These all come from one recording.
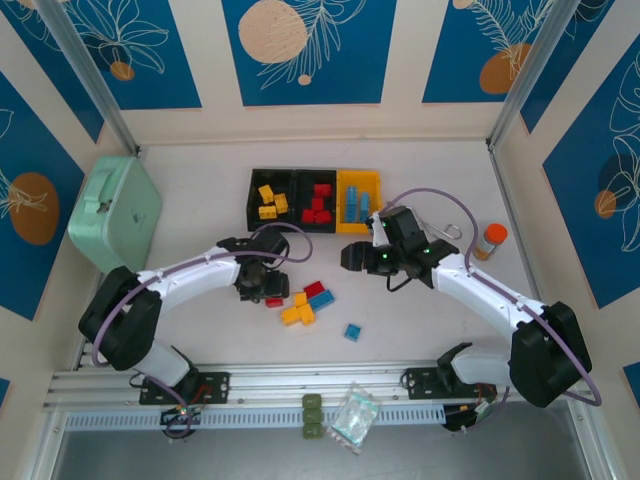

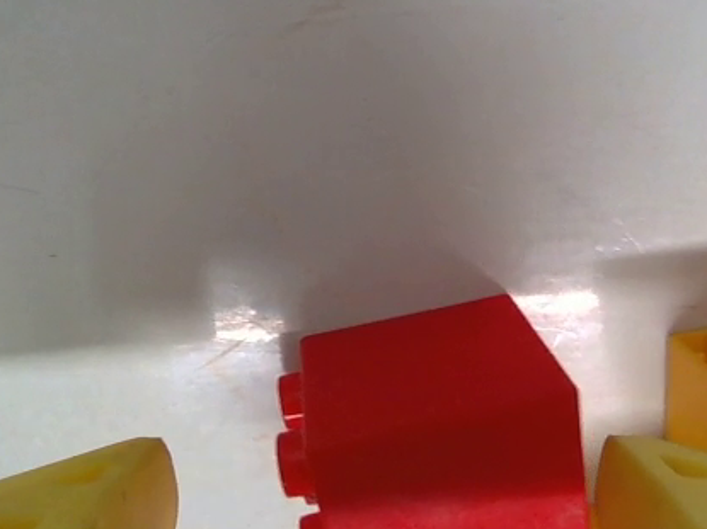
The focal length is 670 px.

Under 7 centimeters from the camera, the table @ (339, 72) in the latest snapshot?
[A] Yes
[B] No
[B]
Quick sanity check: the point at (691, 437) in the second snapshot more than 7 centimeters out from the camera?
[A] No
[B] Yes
[B]
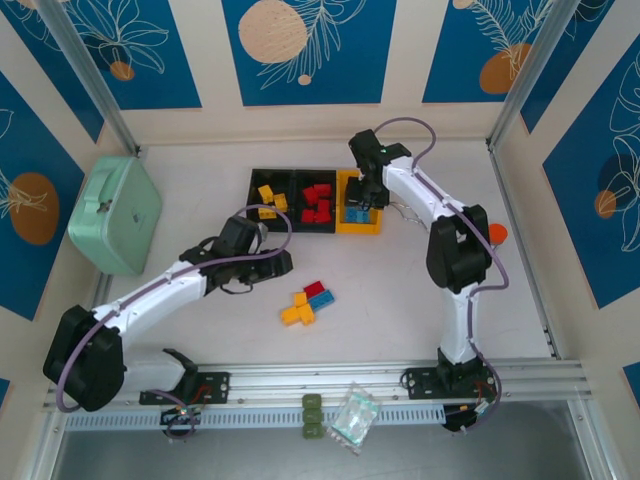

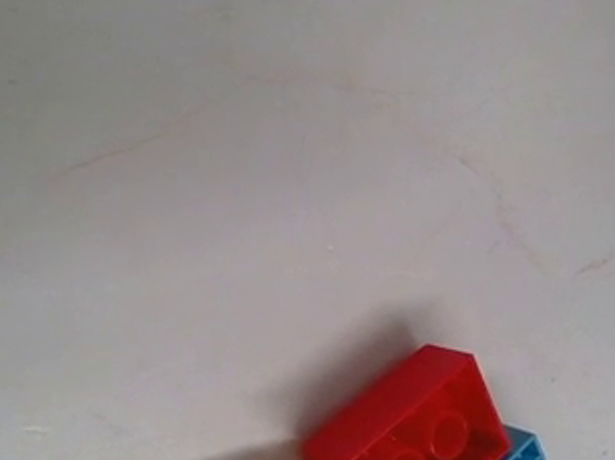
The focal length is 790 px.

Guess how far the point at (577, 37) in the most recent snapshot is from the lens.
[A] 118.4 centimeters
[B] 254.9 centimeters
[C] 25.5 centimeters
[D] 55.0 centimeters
[C]
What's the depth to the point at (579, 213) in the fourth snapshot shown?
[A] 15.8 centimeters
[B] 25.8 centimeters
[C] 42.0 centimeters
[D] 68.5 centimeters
[B]
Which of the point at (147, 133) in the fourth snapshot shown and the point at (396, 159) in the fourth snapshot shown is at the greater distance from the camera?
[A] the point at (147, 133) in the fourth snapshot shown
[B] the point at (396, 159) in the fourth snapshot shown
[B]
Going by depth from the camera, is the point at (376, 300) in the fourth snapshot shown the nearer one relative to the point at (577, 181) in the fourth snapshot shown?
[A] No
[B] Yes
[B]
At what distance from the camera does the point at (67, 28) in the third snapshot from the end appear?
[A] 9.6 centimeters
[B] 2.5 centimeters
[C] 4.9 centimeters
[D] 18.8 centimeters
[A]
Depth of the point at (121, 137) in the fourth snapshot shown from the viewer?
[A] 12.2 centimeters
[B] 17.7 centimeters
[B]
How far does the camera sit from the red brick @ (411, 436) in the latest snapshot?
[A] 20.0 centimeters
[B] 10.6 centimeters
[A]
